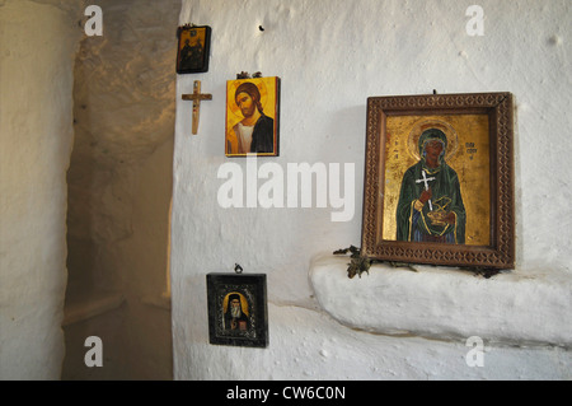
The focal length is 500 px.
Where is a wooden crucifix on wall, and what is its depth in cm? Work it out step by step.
Position in the image: (197, 102)
Endpoints: (195, 134), (197, 80)
Apparent size = √((197 − 195)² + (134 − 80)²) = 54 px
Physical size ≈ 13.9 cm
Depth = focal length × physical size / apparent size = 500 × 13.9 / 54 = 128.7 cm
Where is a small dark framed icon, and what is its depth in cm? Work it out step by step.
Position in the image: (238, 309)
Endpoints: (230, 274), (245, 345)
Apparent size = √((245 − 230)² + (345 − 274)²) = 73 px
Physical size ≈ 18.1 cm
Depth = focal length × physical size / apparent size = 500 × 18.1 / 73 = 124.0 cm
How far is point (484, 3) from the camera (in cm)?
114.8
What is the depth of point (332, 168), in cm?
122.9
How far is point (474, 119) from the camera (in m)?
1.110
